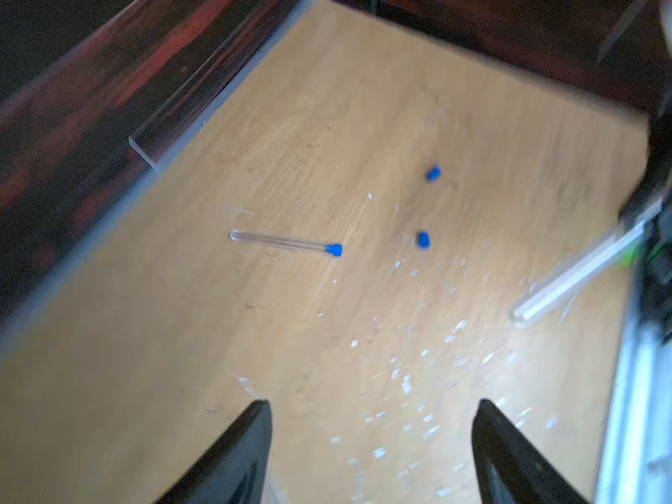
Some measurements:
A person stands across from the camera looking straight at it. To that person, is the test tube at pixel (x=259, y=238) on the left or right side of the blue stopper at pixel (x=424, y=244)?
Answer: right
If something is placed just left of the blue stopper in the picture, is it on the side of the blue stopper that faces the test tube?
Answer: yes
